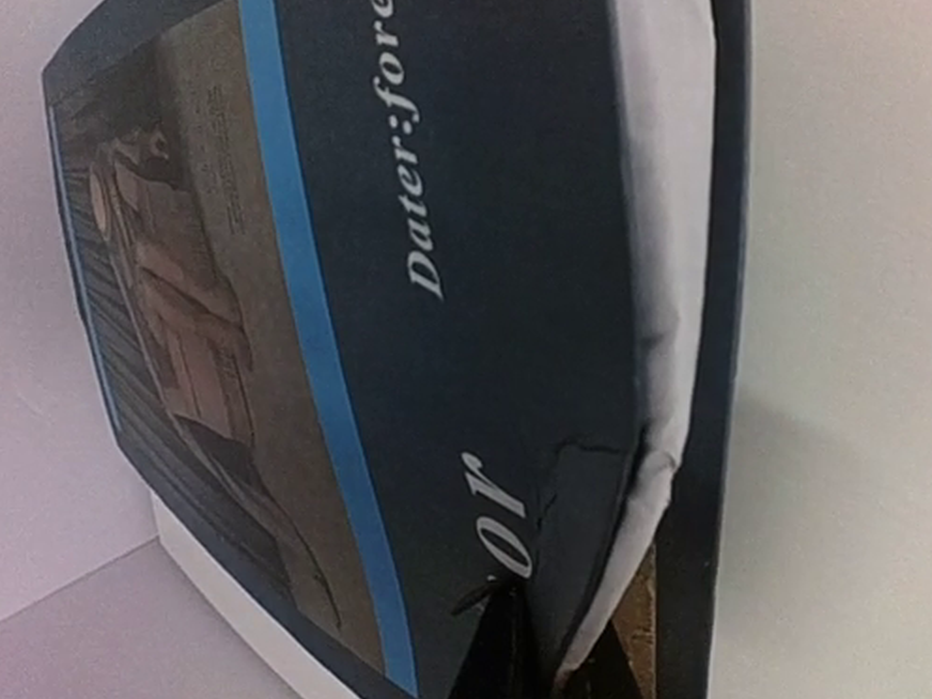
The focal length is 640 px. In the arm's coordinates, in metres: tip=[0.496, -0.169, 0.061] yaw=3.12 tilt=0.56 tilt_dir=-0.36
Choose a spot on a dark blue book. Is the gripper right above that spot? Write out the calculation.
Dark blue book: at (344, 279)
Where the gripper would land: (676, 465)
Error right in the image ≈ -0.026 m
Error up in the image ≈ 0.054 m
Image right, in the arm's axes = (cos(yaw), sin(yaw)) = (cos(3.12), sin(3.12)) = (-1.000, 0.022)
Image up, in the arm's axes = (-sin(yaw), cos(yaw)) = (-0.022, -1.000)
Move = error right * image right + error up * image up = -0.026 * (-1.000, 0.022) + 0.054 * (-0.022, -1.000) = (0.025, -0.055) m
New position = tip + move = (0.496, -0.169) + (0.025, -0.055) = (0.521, -0.224) m
Distance to move = sqrt(0.025^2 + (-0.055)^2) = 0.060 m
Lined up (within 0.02 m)? 0.060 >= 0.02, so no
